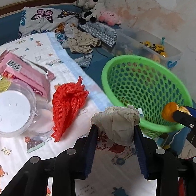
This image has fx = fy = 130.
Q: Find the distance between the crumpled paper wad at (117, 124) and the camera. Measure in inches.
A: Roughly 4.4 in.
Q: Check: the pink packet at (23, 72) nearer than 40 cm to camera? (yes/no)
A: Yes
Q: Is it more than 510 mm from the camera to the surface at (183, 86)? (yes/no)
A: No
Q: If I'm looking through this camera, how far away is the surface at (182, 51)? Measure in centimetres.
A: Around 71.2 cm.
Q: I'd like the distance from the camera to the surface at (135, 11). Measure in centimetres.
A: Estimated at 87.4 cm.
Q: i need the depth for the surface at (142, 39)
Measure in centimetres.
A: Somewhere near 92.5 cm.
